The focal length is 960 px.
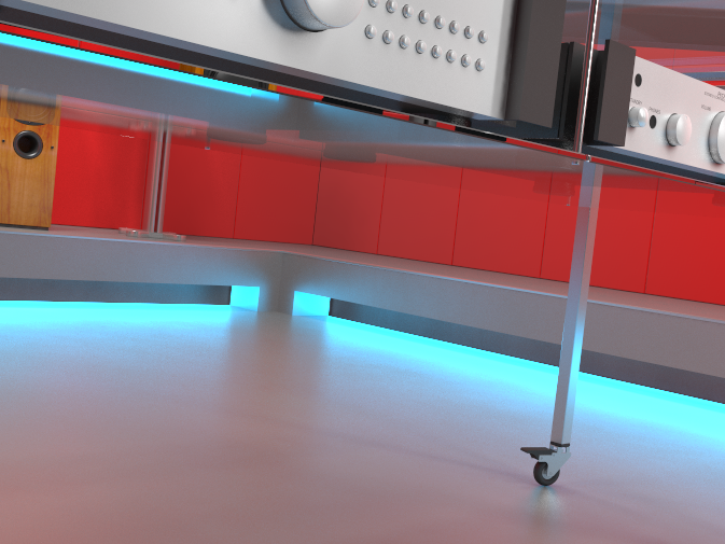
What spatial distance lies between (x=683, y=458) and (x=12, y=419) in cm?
130

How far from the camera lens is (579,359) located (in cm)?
160

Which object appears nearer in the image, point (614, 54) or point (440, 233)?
point (614, 54)

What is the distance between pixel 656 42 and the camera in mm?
1219

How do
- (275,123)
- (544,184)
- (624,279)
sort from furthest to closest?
1. (624,279)
2. (544,184)
3. (275,123)

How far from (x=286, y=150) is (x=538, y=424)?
135 cm

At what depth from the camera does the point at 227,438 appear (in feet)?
5.65

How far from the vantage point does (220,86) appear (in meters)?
0.49

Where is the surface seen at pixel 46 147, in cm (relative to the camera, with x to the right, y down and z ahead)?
(-112, -45, 349)

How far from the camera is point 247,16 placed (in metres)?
0.51

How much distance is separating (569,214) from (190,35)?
11.5 ft

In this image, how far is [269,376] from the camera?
2.41 metres

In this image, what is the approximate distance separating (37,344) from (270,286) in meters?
1.45

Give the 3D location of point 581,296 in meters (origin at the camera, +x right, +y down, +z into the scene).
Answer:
(0.37, 0.04, 1.58)

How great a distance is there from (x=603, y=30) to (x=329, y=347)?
1978 millimetres

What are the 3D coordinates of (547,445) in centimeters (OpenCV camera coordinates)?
(38, 35, 192)

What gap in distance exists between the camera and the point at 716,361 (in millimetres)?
2522

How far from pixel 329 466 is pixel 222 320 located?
1923 mm

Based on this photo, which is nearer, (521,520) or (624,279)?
(521,520)

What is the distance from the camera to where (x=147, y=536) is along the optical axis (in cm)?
119

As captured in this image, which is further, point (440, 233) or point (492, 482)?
point (440, 233)

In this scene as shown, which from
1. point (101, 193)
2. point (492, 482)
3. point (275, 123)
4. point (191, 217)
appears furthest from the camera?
point (191, 217)

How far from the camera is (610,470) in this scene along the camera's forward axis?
176 cm
